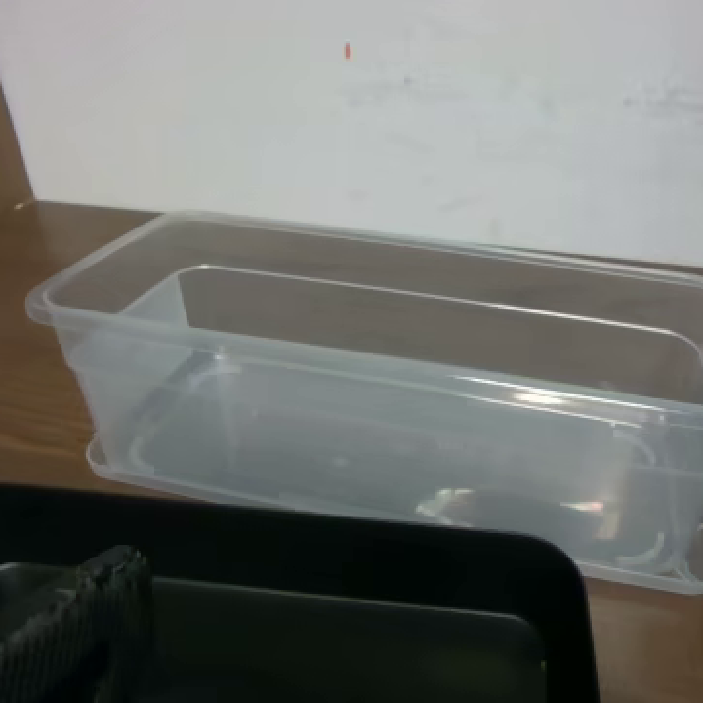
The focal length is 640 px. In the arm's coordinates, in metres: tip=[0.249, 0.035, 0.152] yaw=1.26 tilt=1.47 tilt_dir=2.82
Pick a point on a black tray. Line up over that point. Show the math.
Black tray: pixel (299, 584)
Spot straight below the gripper: below the picture
Offset right in the picture: about -0.050 m
Offset up in the picture: about 0.116 m
Picture right, in the arm's axes = (cos(yaw), sin(yaw)) = (cos(1.26), sin(1.26)) = (0.306, 0.952)
Picture up, in the arm's axes = (-sin(yaw), cos(yaw)) = (-0.952, 0.306)
Move = offset right * picture right + offset up * picture up = -0.050 * (0.306, 0.952) + 0.116 * (-0.952, 0.306) = (-0.126, -0.012) m
Target = tip + move = (0.249, 0.035) + (-0.126, -0.012) = (0.123, 0.023) m
Length of the move = sqrt((-0.126)^2 + (-0.012)^2) = 0.127 m
Lined up before moving (within 0.02 m)? 0.127 >= 0.02, so no
